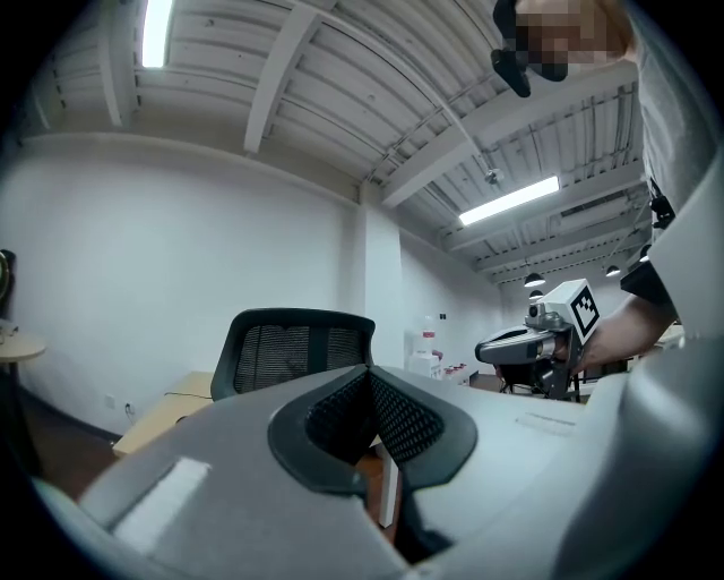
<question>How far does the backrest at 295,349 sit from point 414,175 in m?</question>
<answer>1.90</answer>
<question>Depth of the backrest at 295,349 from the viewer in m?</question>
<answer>0.25</answer>
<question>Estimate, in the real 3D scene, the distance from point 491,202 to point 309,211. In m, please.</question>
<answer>1.94</answer>
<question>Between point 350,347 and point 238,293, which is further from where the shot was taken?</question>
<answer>point 238,293</answer>
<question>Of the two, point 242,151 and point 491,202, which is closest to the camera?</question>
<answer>point 242,151</answer>
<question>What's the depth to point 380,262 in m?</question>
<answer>1.77</answer>
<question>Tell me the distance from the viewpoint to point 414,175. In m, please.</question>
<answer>1.55</answer>
